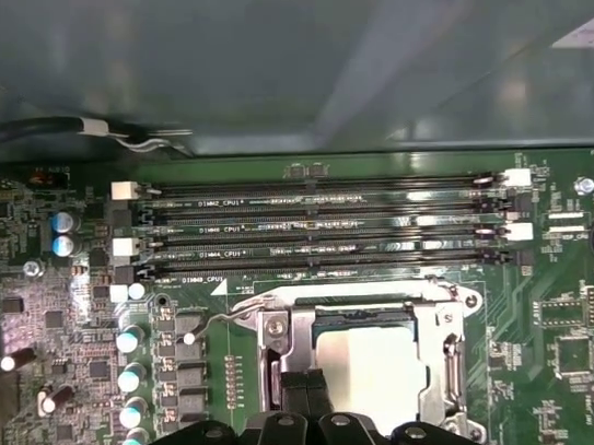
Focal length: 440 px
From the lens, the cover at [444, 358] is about 176 millimetres away.
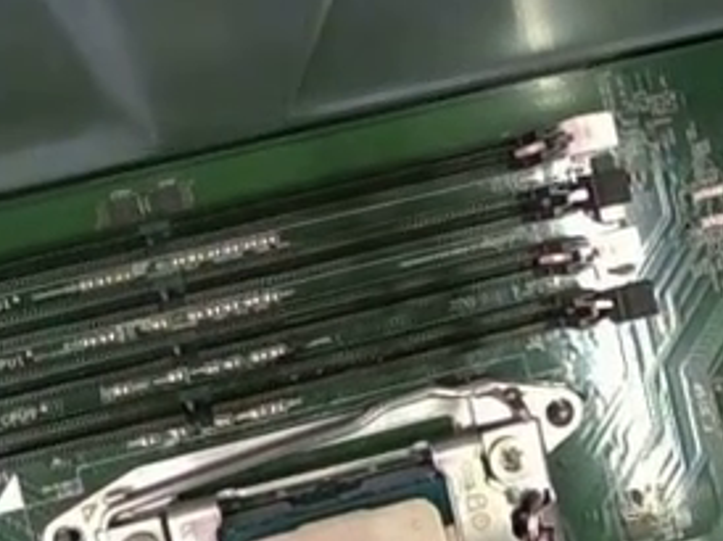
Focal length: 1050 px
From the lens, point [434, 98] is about 191 millimetres away.
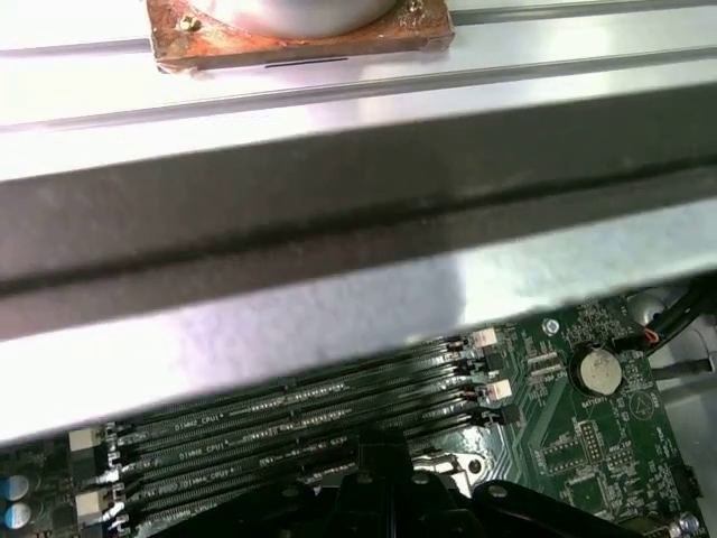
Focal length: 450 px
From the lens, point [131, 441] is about 159 millimetres away.
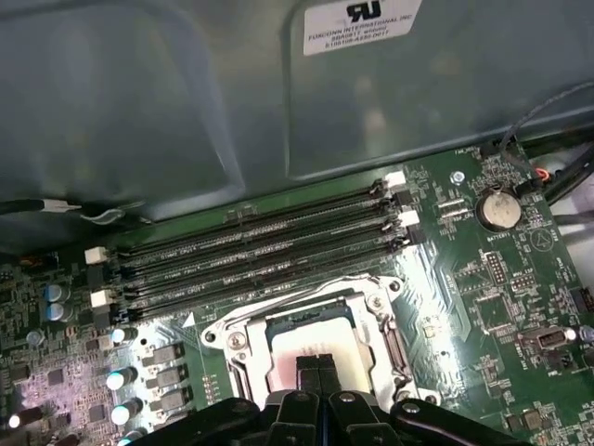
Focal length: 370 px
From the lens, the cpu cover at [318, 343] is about 171 millimetres away.
